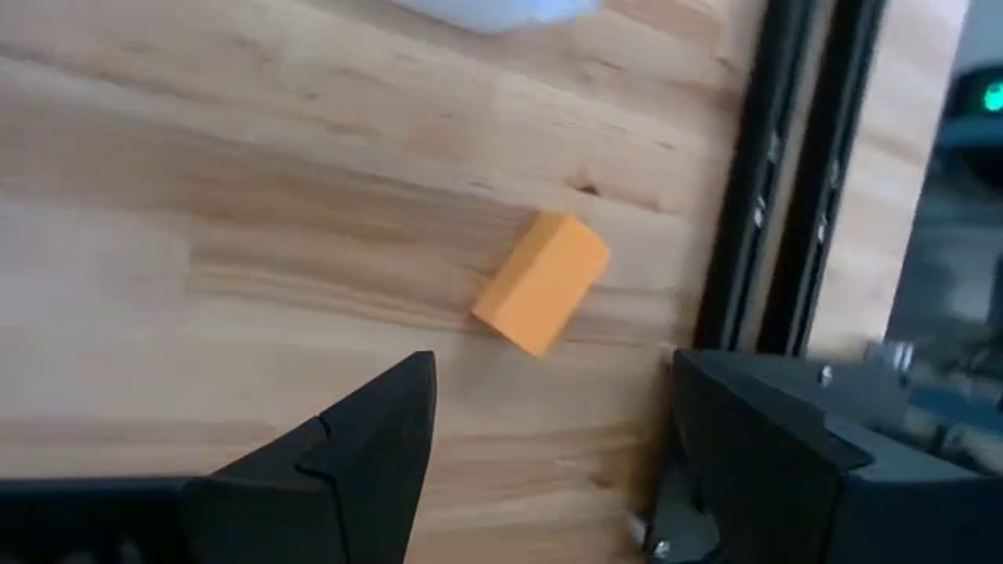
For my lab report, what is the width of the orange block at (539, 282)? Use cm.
4.1 centimeters
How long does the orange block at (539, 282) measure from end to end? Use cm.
6.2 centimeters
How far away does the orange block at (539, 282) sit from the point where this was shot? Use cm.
22.3 centimeters
